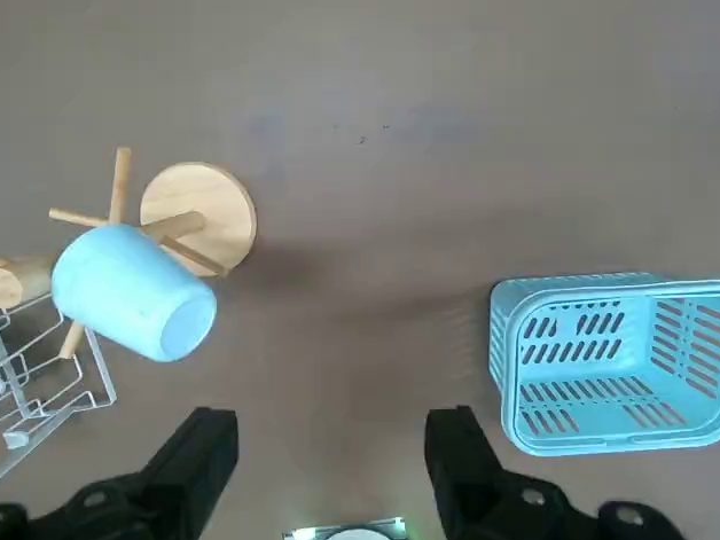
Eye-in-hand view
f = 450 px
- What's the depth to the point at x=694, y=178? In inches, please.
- 23.3 in
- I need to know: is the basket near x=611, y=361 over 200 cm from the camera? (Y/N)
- N
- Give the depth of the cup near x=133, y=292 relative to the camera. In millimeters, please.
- 272 mm
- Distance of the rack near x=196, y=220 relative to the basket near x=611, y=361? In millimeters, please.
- 618 mm
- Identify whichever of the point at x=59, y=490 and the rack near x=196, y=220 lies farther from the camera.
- the point at x=59, y=490
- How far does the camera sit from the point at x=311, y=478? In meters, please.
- 0.691 m
